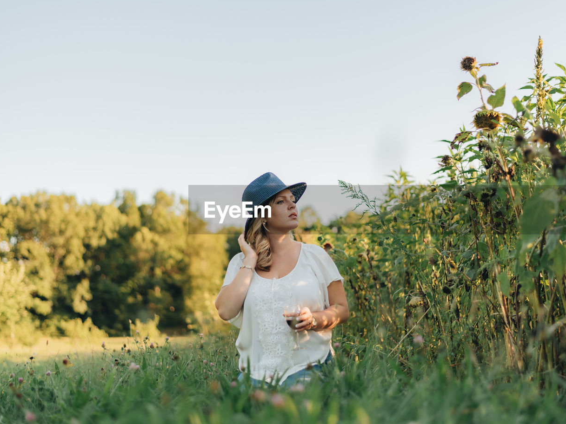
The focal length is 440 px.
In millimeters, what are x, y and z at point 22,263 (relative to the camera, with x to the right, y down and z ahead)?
(-13545, 2688, 22647)

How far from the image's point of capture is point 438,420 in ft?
4.30

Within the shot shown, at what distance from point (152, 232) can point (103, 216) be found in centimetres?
302

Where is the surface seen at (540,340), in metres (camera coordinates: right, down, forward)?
(1.08, 0.54, 1.85)

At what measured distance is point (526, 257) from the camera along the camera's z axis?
75.2 inches

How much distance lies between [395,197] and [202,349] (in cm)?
233

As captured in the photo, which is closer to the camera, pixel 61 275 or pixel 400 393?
pixel 400 393

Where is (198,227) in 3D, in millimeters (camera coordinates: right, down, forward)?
(-5176, 947, 26881)

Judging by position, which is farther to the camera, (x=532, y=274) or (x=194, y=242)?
(x=194, y=242)

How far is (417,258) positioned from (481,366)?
1.02 metres

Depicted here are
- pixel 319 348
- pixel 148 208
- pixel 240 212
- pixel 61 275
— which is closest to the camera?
pixel 319 348

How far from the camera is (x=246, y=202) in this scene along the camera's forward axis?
2.97 meters

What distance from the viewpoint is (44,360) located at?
5.18 meters

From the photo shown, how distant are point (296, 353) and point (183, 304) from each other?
25490mm

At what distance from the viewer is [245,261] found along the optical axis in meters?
2.73

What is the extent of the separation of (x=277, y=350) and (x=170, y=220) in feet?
84.2

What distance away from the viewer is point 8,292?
753 inches

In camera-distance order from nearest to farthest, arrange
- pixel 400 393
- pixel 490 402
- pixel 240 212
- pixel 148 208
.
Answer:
pixel 490 402, pixel 400 393, pixel 240 212, pixel 148 208

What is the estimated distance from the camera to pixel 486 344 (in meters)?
2.35

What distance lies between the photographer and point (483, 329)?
7.96ft

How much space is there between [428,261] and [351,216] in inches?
114

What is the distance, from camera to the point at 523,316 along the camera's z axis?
1982mm

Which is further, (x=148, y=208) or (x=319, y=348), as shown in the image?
(x=148, y=208)
